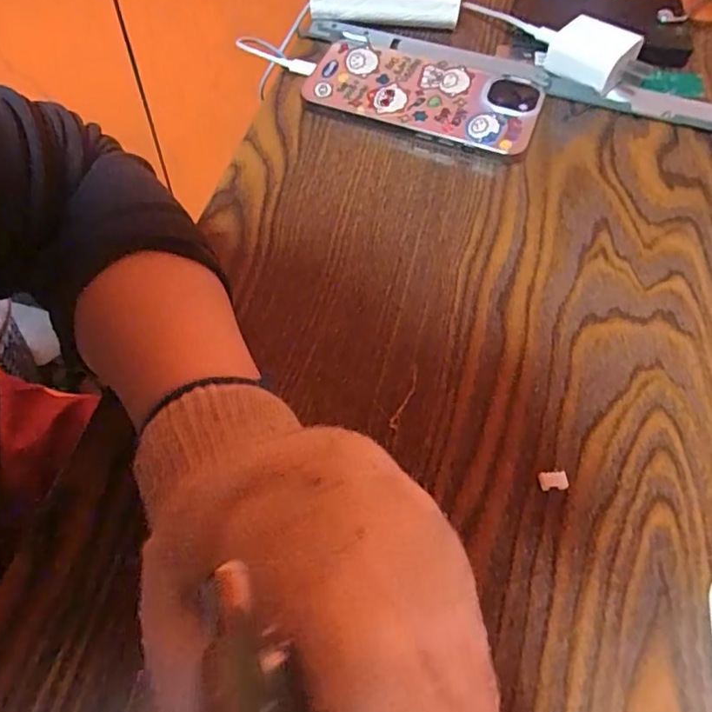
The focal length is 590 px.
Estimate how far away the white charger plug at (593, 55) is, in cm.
37.0
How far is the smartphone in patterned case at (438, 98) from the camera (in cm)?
36.7
